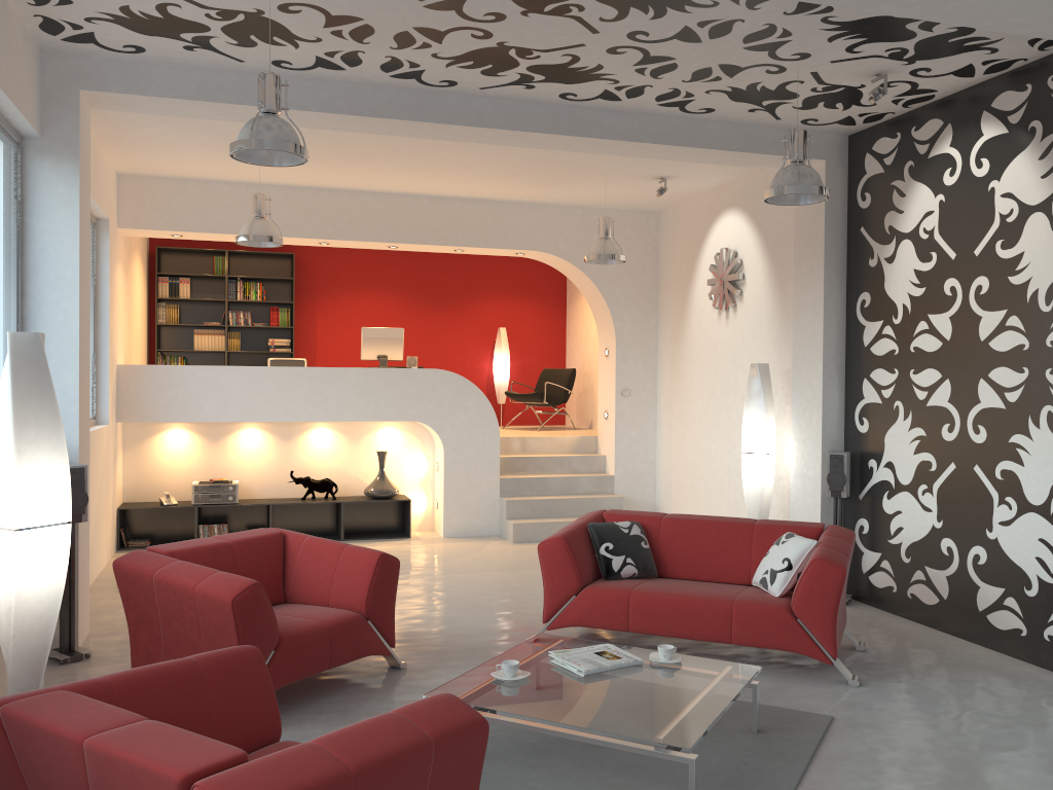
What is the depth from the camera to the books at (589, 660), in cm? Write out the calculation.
Edges: (553, 664), (634, 654)
Real span parallel to the image plane ≈ 38.2 cm
Span in the image = √((634 − 553)² + (664 − 654)²) = 82 px
Focal length ≈ 910 px
Depth = focal length × real span ÷ span in the image = 910 × 38.2 ÷ 82 = 423.9 cm
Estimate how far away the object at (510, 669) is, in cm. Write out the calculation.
Edges: (494, 680), (528, 671)
Real span parallel to the image plane ≈ 15.6 cm
Span in the image = √((528 − 494)² + (680 − 671)²) = 35 px
Depth = focal length × real span ÷ span in the image = 910 × 15.6 ÷ 35 = 405.6 cm
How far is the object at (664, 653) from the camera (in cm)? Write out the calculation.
Edges: (649, 655), (681, 656)
Real span parallel to the image plane ≈ 15.4 cm
Span in the image = √((681 − 649)² + (656 − 655)²) = 32 px
Depth = focal length × real span ÷ span in the image = 910 × 15.4 ÷ 32 = 437.9 cm
